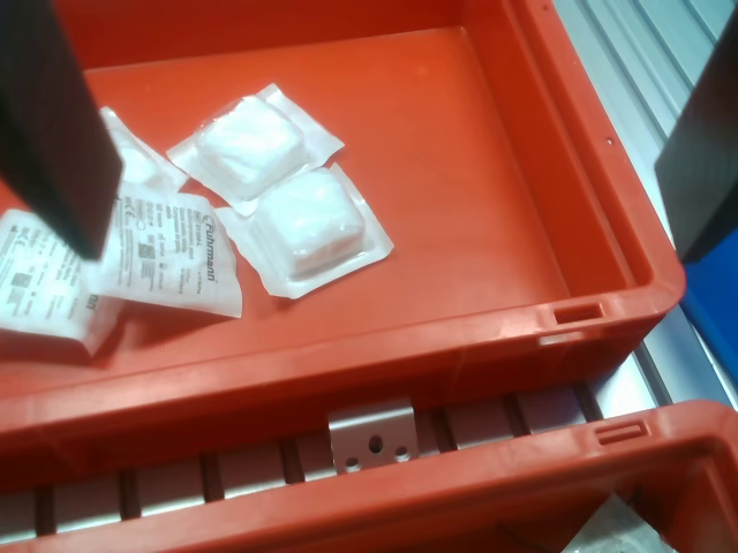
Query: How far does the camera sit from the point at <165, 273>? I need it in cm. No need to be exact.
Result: The point at <165, 273> sits 36 centimeters from the camera.
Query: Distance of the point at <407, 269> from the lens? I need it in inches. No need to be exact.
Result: The point at <407, 269> appears at a camera distance of 16 inches.
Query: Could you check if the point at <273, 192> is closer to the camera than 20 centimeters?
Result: no
